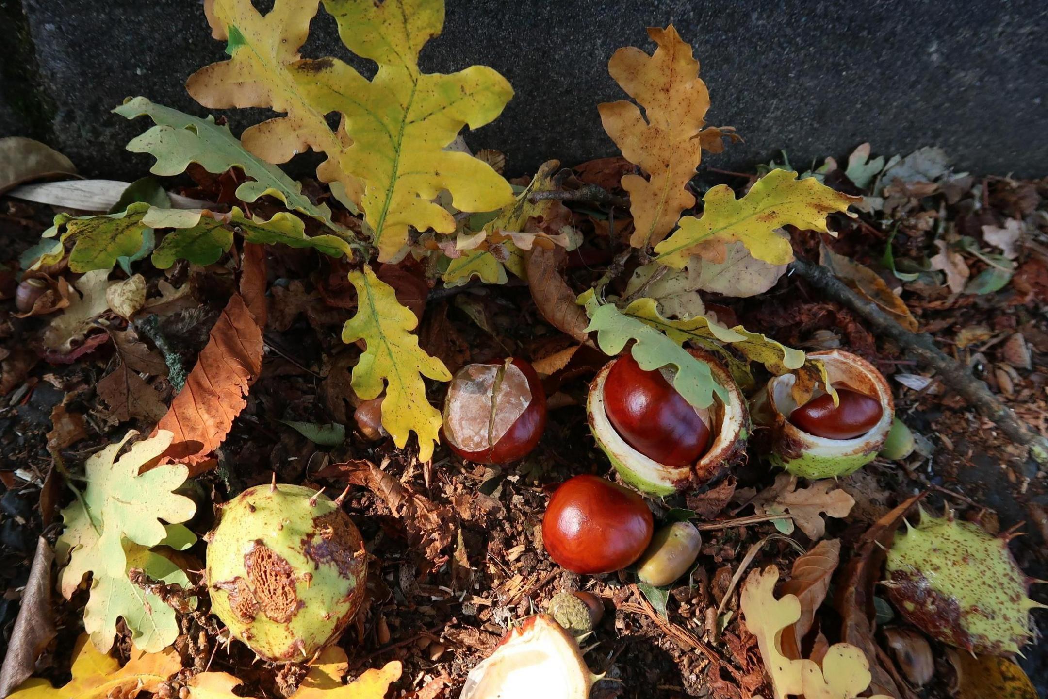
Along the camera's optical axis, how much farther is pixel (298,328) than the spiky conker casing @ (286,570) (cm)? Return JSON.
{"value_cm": 7.2}
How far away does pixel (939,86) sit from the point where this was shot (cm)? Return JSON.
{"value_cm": 33.1}
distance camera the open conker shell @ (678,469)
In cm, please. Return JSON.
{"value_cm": 26.6}
